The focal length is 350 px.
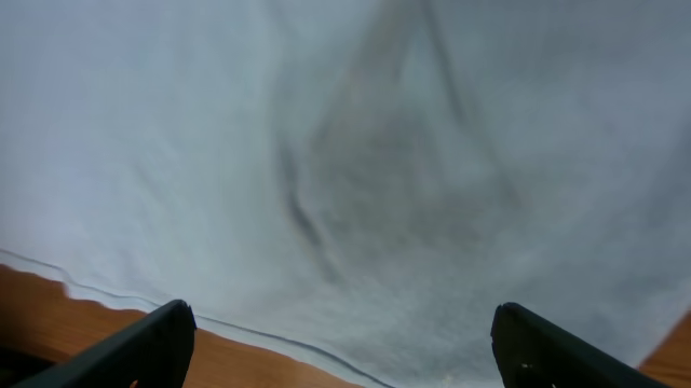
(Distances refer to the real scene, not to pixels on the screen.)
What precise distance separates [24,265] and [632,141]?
0.404 metres

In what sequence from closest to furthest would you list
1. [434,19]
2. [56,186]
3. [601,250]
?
[434,19], [601,250], [56,186]

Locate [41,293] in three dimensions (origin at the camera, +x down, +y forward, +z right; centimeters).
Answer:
(8.4, 28.6, -24.8)

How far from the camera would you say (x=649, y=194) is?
15.3 centimetres

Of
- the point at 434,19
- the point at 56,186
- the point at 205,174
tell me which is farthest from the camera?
the point at 56,186

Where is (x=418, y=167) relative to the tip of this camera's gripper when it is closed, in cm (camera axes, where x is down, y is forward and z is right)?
(-4.7, 7.6, 3.7)

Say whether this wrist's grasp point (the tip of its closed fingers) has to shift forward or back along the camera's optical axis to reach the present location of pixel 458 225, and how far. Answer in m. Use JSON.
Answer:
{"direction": "forward", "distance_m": 0.085}

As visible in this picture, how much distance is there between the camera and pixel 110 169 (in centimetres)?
21.4

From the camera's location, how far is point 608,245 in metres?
0.166

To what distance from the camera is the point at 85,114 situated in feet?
0.658

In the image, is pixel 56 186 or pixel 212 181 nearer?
pixel 212 181

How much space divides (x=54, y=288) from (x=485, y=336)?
1.066ft

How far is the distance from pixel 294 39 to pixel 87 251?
0.714ft

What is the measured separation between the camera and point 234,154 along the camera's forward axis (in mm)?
190

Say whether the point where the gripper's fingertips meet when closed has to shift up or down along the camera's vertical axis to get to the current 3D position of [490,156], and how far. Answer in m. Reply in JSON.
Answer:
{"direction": "up", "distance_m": 0.051}

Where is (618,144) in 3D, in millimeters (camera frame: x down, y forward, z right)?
(-20, 147, 117)

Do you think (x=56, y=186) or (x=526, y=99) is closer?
(x=526, y=99)

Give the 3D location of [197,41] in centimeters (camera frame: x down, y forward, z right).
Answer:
(-7.3, 16.8, -7.0)

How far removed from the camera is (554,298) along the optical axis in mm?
185

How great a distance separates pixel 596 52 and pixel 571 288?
11.6 centimetres

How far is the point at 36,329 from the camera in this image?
1.021 feet

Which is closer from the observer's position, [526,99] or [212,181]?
[526,99]

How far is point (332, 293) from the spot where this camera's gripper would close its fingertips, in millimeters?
126

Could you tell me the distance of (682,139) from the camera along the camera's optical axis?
14.1 centimetres

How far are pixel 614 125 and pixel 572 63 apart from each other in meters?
0.033

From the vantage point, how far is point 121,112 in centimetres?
19.4

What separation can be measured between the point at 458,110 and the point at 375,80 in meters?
0.040
